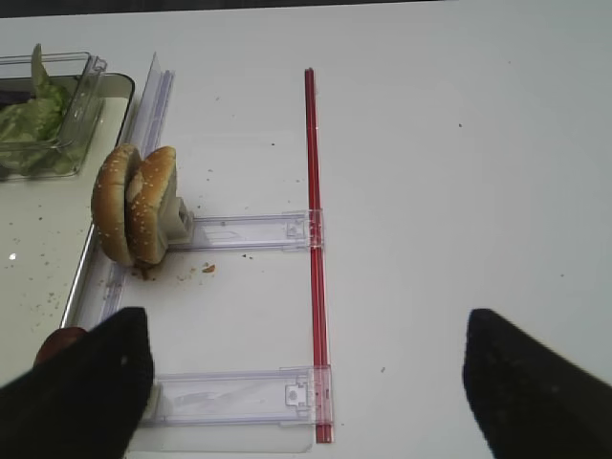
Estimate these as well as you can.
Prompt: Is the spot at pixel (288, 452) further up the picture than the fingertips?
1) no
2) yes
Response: 1) no

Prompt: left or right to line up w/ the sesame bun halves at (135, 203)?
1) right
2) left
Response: 2) left

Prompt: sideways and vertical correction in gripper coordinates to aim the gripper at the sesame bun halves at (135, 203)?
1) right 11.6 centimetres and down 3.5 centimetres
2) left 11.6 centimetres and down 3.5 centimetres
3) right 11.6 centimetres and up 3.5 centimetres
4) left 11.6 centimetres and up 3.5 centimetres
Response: 2) left 11.6 centimetres and down 3.5 centimetres

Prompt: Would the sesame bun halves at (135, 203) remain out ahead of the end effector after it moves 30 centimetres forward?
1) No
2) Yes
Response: 1) No

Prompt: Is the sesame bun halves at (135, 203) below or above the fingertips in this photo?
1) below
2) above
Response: 2) above

